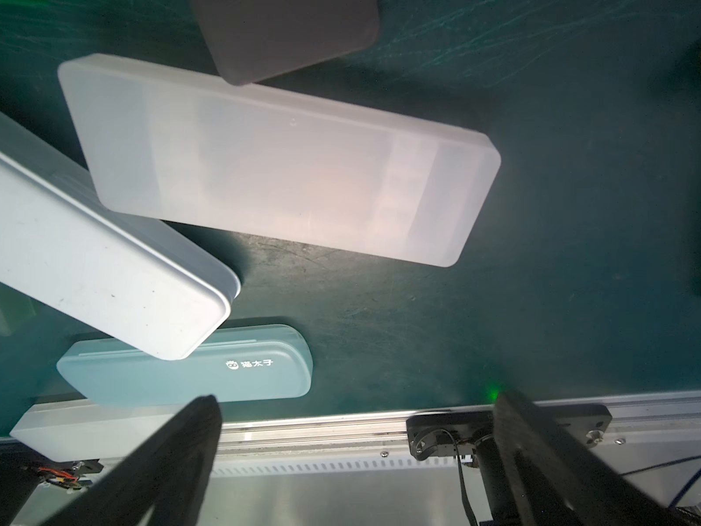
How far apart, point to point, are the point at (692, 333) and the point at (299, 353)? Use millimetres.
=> around 311 mm
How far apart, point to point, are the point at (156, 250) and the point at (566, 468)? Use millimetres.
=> around 197 mm
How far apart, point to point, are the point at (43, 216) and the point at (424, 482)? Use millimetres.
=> around 479 mm
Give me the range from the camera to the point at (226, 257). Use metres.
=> around 0.202 m
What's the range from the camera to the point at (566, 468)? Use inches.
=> around 2.7 in
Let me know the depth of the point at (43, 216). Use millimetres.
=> around 154 mm
